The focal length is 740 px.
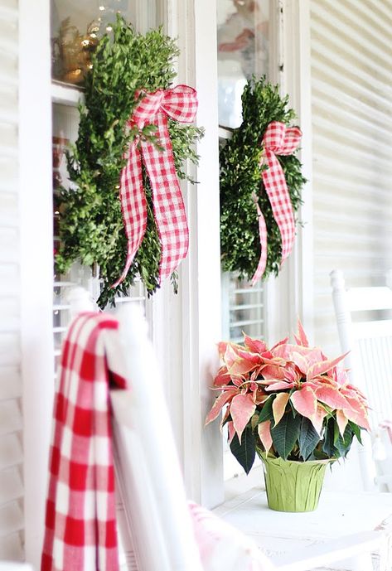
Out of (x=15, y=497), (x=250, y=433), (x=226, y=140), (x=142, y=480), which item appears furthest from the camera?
(x=226, y=140)

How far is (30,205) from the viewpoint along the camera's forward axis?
1215 millimetres

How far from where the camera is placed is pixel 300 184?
2.00 m

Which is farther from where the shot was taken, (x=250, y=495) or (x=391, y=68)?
(x=391, y=68)

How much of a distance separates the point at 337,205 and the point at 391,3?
0.99m

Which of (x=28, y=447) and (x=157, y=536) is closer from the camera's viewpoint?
(x=157, y=536)

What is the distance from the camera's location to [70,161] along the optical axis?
1.33m

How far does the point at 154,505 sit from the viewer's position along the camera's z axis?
81 centimetres

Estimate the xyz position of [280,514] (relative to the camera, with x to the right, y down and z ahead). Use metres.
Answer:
(0.19, 0.50, 1.63)

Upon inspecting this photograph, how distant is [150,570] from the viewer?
847 mm

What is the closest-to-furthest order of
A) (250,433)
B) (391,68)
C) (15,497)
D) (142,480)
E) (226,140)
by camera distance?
(142,480) → (15,497) → (250,433) → (226,140) → (391,68)

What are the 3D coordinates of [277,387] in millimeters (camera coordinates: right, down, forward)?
(173, 217, 1585)

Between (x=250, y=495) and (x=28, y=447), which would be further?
(x=250, y=495)

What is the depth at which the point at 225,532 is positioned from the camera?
0.90 m

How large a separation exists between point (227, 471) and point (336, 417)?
0.48 m

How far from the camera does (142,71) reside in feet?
4.47

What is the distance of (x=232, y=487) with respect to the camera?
6.26 ft

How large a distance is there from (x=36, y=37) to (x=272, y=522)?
1.07m

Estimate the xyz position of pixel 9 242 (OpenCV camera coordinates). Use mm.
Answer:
(-297, -69, 1184)

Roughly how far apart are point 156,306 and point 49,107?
0.56 meters

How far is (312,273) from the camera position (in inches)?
89.0

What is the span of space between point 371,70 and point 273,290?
1.10 metres

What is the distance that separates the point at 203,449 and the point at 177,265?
0.45 meters
